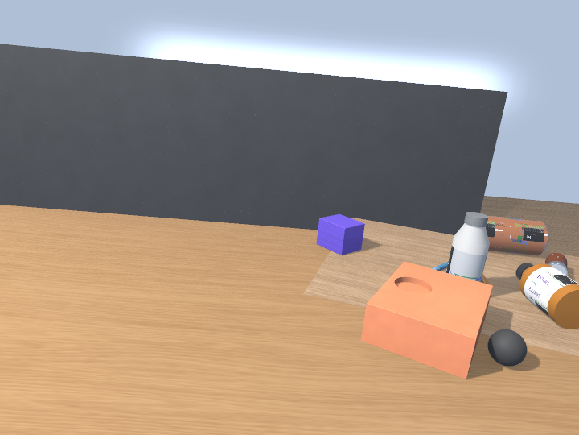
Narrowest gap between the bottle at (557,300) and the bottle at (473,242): 6.1 centimeters
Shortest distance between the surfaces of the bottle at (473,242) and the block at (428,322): 3.1 centimeters
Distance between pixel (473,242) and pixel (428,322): 19.2 centimeters
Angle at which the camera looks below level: 18 deg
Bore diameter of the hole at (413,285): 4.7 centimeters
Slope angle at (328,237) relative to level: 90 deg
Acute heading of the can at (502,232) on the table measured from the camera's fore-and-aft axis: 88 deg
